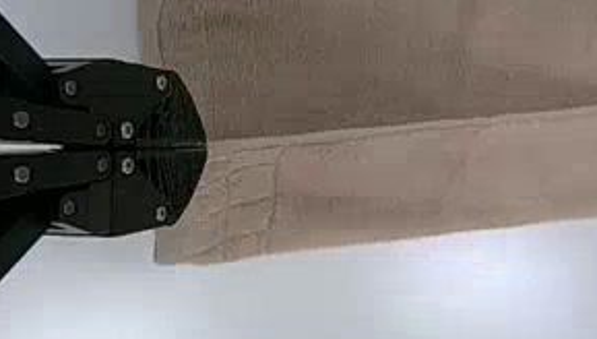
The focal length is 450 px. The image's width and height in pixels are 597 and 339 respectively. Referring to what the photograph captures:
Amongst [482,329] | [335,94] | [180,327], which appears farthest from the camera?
[482,329]

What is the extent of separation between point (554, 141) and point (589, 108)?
0.146 ft

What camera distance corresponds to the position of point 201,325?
359 millimetres

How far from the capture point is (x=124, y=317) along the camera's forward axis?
343 millimetres

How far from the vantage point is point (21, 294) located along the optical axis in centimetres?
32.1

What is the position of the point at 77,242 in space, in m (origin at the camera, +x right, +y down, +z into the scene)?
(-0.143, 0.048, 0.317)

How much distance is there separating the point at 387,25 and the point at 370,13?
0.050 ft

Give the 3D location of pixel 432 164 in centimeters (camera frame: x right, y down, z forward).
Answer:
(10.9, -0.4, 35.4)

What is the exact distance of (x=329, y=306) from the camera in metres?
0.38

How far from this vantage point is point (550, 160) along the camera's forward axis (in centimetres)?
37.9

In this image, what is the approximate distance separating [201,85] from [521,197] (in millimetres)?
292

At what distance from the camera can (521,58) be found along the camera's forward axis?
340 mm

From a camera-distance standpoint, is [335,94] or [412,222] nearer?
[335,94]

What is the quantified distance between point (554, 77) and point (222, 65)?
27.2cm

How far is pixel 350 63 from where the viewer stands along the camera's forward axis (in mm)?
313

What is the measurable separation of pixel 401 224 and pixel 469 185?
6.9 centimetres

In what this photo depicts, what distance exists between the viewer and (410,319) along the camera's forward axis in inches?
15.96

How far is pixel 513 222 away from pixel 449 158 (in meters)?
0.10

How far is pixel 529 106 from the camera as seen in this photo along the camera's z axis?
35.4cm

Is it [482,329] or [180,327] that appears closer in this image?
[180,327]

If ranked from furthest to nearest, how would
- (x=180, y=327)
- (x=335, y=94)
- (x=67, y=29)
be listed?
(x=180, y=327), (x=335, y=94), (x=67, y=29)

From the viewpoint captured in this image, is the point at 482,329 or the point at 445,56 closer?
the point at 445,56

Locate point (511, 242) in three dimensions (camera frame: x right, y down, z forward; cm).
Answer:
(20.0, 6.9, 40.3)
